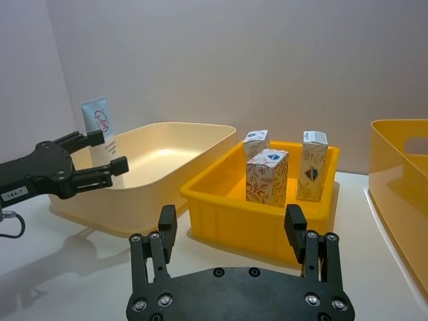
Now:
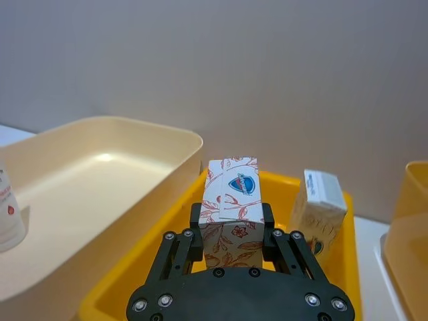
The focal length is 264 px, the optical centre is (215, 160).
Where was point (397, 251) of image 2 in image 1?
[372, 179]
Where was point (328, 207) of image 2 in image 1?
[316, 144]
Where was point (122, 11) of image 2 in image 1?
[175, 49]
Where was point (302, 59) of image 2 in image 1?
[298, 64]
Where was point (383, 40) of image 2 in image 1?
[348, 46]
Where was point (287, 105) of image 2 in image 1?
[292, 97]
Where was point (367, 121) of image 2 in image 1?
[348, 100]
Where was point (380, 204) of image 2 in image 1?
[368, 161]
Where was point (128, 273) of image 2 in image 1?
[200, 183]
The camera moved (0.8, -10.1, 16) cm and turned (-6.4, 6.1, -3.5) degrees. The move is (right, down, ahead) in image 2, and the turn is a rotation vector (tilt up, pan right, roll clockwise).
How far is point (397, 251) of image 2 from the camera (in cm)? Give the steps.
Match in image 1: (372, 179)
Lens distortion: small
Corrected for the turn = (372, 179) rotated by (6.4, -6.1, 3.5) degrees = (335, 157)
Disparity in y = 157 - 251 = -94 px
Pixels from centre = 157 - 160 = -3 px
Depth = (focal length × move down - pixels from centre × move ahead) / disparity = (264 × (-10.1) - (-3) × 16) / (-94) = (-2666.4 - (-48)) / (-94) = -2618.4 / (-94) = 27.9 cm
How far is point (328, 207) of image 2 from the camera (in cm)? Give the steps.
Match in image 1: (316, 144)
Lens distortion: small
Corrected for the turn = (316, 144) rotated by (6.4, -6.1, 3.5) degrees = (288, 120)
Disparity in y = 120 - 207 = -87 px
Pixels from centre = 120 - 160 = -40 px
Depth = (focal length × move down - pixels from centre × move ahead) / disparity = (264 × (-10.1) - (-40) × 16) / (-87) = (-2666.4 - (-640)) / (-87) = -2026.4 / (-87) = 23.3 cm
